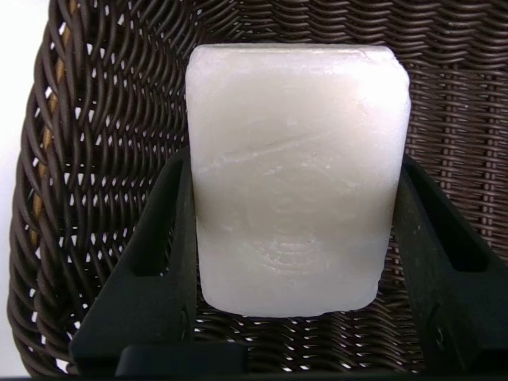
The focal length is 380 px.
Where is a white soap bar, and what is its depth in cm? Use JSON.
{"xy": [299, 107], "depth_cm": 13.0}
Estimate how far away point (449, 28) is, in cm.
18.1
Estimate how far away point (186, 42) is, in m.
0.186
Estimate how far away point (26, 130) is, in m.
0.126
